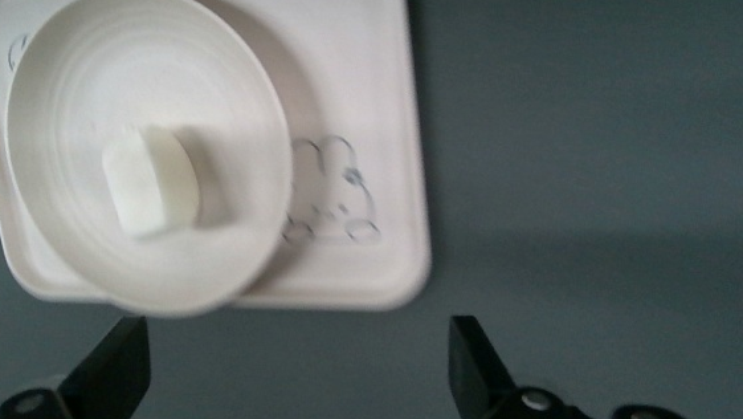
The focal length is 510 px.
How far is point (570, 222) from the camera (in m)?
0.26
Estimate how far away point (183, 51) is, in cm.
30.0
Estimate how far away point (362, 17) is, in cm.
27.2
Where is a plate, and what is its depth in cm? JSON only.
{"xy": [135, 57], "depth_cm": 31.0}
